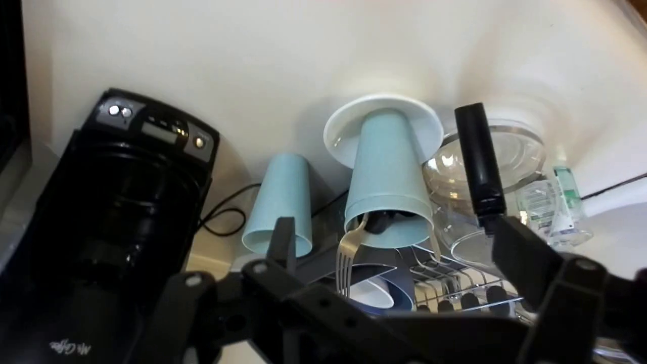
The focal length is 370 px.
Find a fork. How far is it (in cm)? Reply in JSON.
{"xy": [354, 236], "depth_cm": 38.7}
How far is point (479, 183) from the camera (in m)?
0.345
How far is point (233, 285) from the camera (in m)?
0.114
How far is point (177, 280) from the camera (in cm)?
10.7
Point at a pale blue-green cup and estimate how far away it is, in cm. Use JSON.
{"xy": [387, 181], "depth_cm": 35.6}
